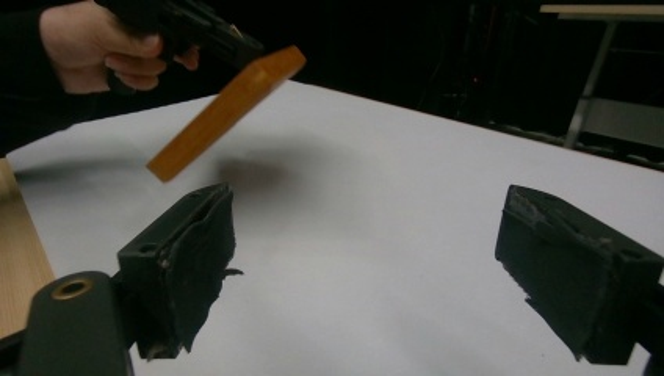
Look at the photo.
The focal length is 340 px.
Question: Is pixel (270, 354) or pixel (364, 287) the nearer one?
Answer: Pixel (270, 354).

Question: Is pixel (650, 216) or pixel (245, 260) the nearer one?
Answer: Pixel (245, 260).

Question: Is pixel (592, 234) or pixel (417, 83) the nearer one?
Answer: Pixel (592, 234).

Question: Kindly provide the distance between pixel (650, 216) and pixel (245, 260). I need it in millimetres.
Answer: 354 mm.

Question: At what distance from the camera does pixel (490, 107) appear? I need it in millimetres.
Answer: 1626 mm.

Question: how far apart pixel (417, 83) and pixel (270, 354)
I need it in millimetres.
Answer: 1605 mm.

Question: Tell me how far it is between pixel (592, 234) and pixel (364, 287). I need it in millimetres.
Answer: 181 mm.

